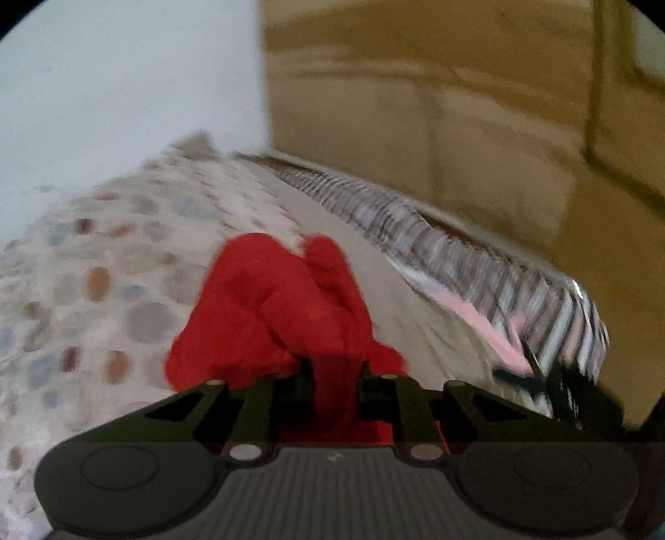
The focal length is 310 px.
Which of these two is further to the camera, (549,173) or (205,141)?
(205,141)

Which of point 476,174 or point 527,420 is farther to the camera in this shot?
point 476,174

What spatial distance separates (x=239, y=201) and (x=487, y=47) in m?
0.64

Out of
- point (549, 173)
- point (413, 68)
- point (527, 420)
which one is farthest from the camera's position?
point (413, 68)

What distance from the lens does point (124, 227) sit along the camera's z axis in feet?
1.52

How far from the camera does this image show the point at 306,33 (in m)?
0.83

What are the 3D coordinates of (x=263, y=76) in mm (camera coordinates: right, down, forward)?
(-340, -991, 1164)

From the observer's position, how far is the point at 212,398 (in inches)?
3.23

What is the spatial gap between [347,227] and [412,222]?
131mm

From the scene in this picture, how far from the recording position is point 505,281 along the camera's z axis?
43.5 centimetres

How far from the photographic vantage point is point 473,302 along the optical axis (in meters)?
0.44

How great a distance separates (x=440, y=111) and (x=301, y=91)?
0.64 meters

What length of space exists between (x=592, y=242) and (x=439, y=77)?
1.735ft

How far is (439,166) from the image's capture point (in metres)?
0.74

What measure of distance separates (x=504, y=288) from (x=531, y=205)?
30.4 cm

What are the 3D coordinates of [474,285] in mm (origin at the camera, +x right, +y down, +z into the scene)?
(222, -6, 465)

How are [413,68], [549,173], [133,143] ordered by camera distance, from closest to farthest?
[549,173] → [413,68] → [133,143]

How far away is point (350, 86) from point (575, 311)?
0.89 meters

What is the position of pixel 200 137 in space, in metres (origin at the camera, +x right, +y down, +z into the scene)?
(-0.510, -0.568, 0.976)

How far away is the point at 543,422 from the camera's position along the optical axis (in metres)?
0.06

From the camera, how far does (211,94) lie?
107.4cm

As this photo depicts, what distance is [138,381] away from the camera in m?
0.30

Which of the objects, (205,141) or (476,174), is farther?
(205,141)
